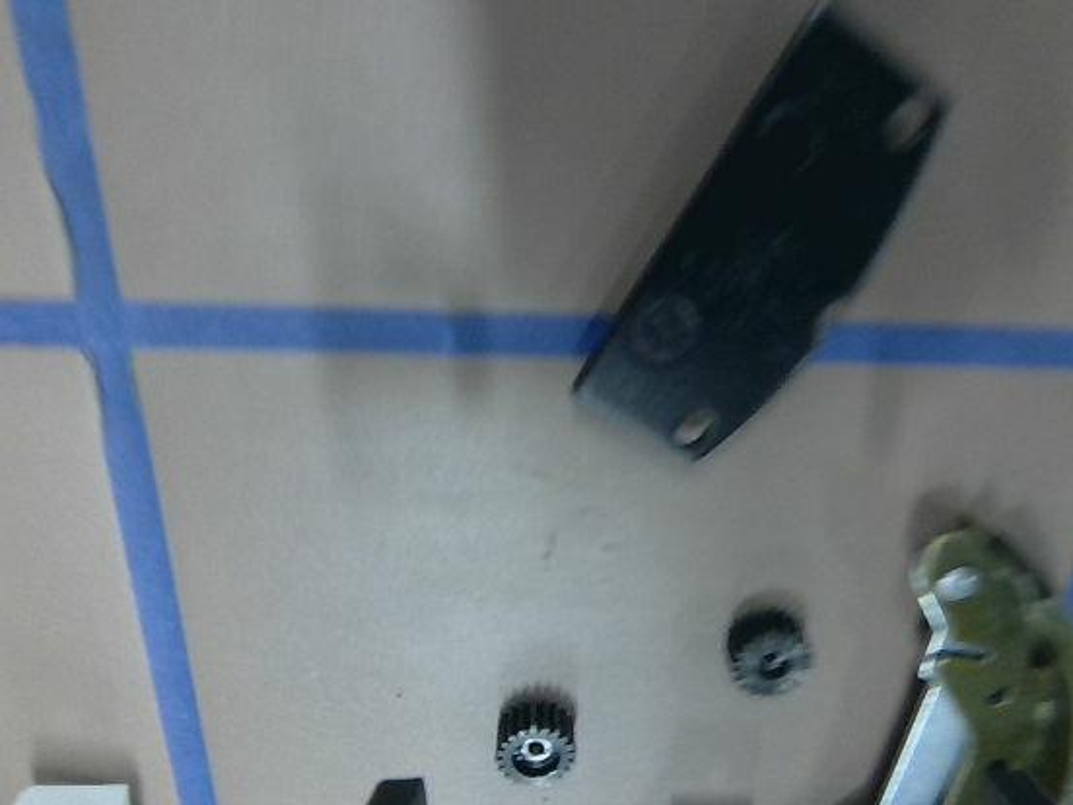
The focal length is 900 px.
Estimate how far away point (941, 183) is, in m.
0.194
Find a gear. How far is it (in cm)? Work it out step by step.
Position in the image: (533, 728)
Opposite edges: (498, 740), (572, 740)
Size in the image = 572 - 498 = 74 px
Physical size: about 2.0 cm
Depth = focal length * physical size / size in the image = 900 * 2.0 / 74 = 24.3 cm
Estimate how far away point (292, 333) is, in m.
0.194
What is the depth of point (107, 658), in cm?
22.5
